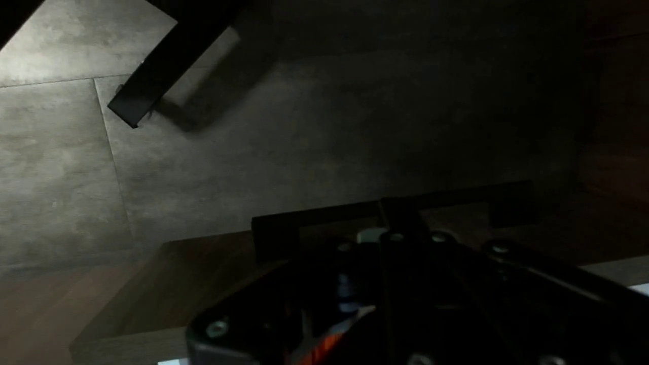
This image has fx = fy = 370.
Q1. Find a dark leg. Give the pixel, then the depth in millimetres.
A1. (x=152, y=86), 855 millimetres

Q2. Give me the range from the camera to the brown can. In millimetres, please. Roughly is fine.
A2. No brown can visible.

